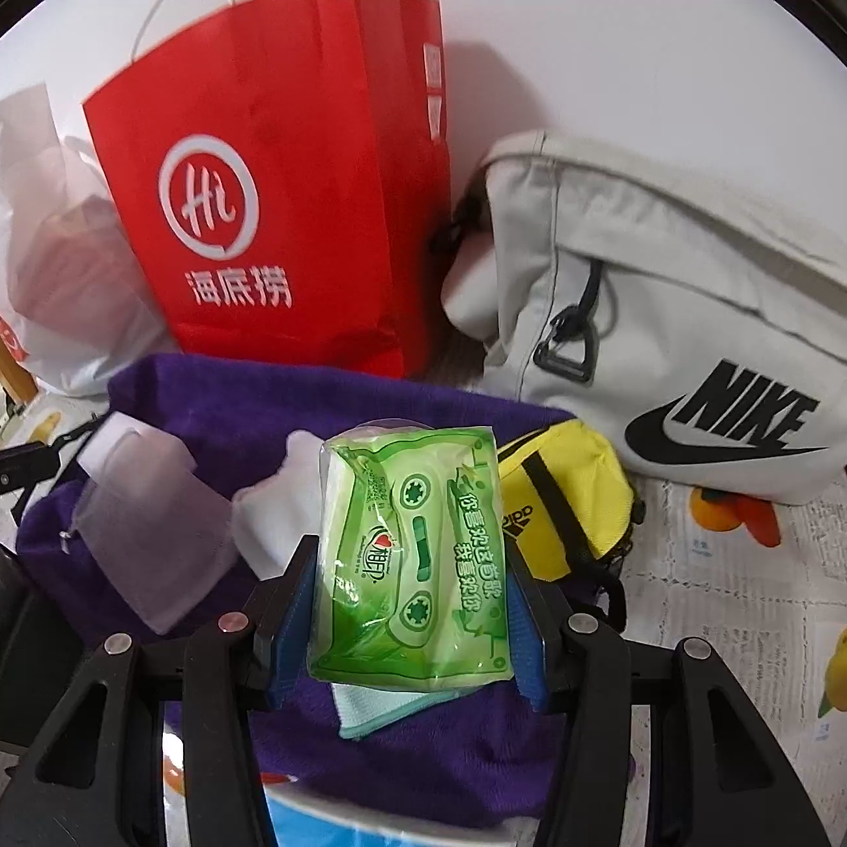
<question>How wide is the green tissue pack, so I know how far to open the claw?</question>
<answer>1.9in</answer>
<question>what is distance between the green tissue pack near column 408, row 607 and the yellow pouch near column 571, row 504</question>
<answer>3.8in</answer>
